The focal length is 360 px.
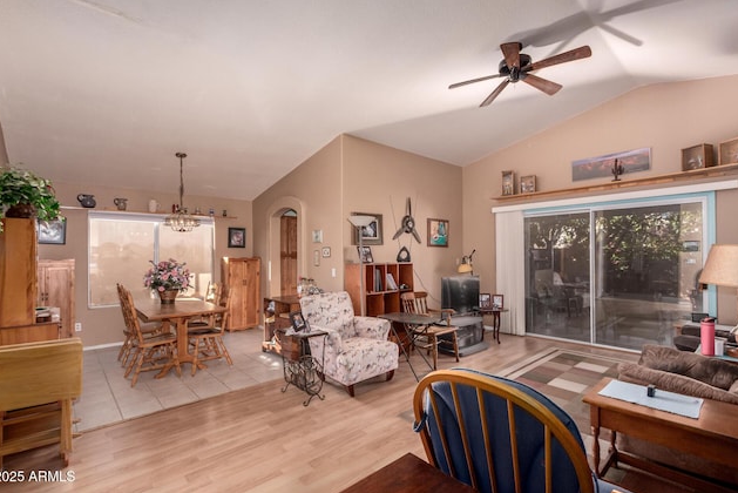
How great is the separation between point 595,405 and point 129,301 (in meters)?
4.32

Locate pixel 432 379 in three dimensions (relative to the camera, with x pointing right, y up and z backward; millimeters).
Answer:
(215, -453, -1218)

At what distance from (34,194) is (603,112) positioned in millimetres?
6479

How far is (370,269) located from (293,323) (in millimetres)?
1542

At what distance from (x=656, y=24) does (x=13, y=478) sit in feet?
19.6

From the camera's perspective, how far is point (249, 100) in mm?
3800

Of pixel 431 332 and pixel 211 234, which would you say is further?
pixel 211 234

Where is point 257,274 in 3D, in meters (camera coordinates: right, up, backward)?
(-2.03, -0.50, -6.50)

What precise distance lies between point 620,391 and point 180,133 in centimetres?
484

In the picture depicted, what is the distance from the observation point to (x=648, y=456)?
228cm

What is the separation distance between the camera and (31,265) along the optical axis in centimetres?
263

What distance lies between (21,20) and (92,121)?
1453mm

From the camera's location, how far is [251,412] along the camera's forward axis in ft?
10.2

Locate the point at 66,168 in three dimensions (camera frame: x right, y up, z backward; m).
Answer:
(-3.99, 1.03, -4.71)

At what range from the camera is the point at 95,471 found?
230 cm

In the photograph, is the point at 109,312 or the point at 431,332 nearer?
the point at 431,332

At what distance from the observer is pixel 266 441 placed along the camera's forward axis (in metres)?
2.64

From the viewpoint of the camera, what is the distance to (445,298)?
5.68 metres

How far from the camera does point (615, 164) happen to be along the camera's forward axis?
4.98 meters

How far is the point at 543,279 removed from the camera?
583cm

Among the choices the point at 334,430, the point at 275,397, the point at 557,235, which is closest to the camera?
the point at 334,430

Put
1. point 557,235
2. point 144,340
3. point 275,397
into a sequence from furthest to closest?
1. point 557,235
2. point 144,340
3. point 275,397

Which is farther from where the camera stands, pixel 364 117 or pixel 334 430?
pixel 364 117
